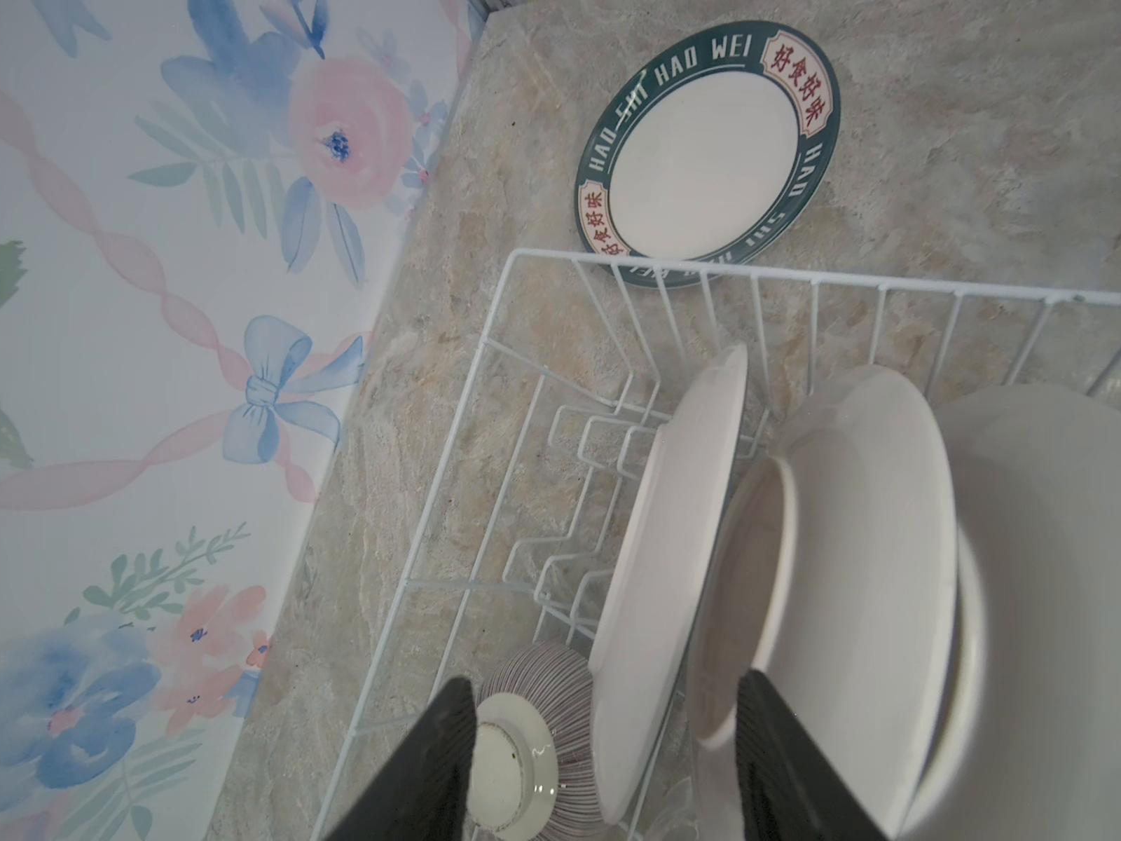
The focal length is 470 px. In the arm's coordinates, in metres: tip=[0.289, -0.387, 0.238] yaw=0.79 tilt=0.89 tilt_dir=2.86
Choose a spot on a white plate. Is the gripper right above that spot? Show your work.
White plate: pixel (636, 681)
Where the gripper would land: (669, 670)
Gap right in the image ≈ -0.015 m
Gap up in the image ≈ -0.006 m
Image right, in the arm's axes = (cos(yaw), sin(yaw)) = (cos(0.79), sin(0.79)) = (0.704, 0.710)
Image up, in the arm's axes = (-sin(yaw), cos(yaw)) = (-0.710, 0.704)
Move = gap right × image right + gap up × image up = -0.015 × (0.704, 0.710) + (-0.006) × (-0.710, 0.704) = (-0.006, -0.015) m
Goal = tip + move = (0.289, -0.387) + (-0.006, -0.015) = (0.283, -0.402) m
Length of the move = √((-0.006)² + (-0.015)²) = 0.016 m
Lined up (within 0.02 m)? 0.016 < 0.02, so yes
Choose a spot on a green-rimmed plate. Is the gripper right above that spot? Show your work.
Green-rimmed plate: pixel (711, 144)
Where the gripper would land: (669, 670)
Gap right in the image ≈ -0.014 m (measured parallel to the ground, though from here the point appears right of the landing spot)
Gap up in the image ≈ 0.327 m
Image right, in the arm's axes = (cos(yaw), sin(yaw)) = (cos(0.79), sin(0.79)) = (0.704, 0.710)
Image up, in the arm's axes = (-sin(yaw), cos(yaw)) = (-0.710, 0.704)
Move = gap right × image right + gap up × image up = -0.014 × (0.704, 0.710) + 0.327 × (-0.710, 0.704) = (-0.242, 0.220) m
Goal = tip + move = (0.289, -0.387) + (-0.242, 0.220) = (0.047, -0.167) m
Length of the move = √((-0.242)² + 0.220²) = 0.327 m
Lined up (within 0.02 m)? 0.327 ≥ 0.02, so no
